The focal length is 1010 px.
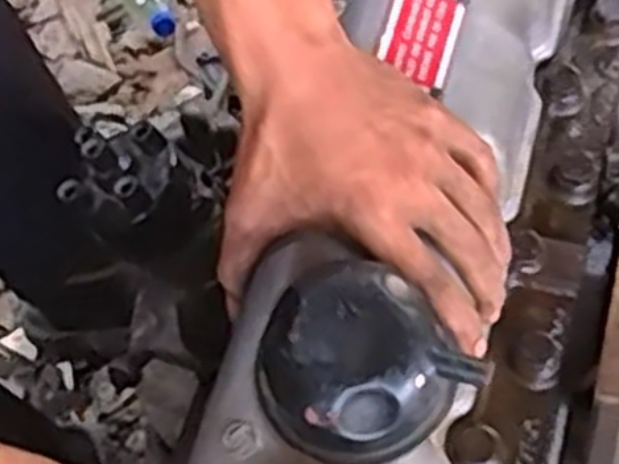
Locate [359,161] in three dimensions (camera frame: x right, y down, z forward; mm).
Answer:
(23, -30, 439)

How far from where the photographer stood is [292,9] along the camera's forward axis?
436 millimetres

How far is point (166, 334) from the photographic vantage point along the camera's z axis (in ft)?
2.732

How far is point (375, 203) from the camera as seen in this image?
1.429 ft

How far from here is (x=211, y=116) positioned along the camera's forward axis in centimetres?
73.9

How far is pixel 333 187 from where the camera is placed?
1.443 ft

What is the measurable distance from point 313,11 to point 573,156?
18.2 cm

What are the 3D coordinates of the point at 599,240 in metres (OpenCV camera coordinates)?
(0.159, 0.005, 0.543)

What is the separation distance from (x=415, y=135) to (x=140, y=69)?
916 millimetres

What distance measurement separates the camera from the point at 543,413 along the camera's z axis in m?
0.503

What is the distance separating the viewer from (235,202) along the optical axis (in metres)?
0.461

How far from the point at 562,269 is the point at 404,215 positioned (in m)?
0.128

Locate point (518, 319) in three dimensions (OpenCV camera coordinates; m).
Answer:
(0.109, 0.046, 0.517)

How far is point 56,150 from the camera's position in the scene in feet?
2.582

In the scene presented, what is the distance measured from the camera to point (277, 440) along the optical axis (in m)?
0.424
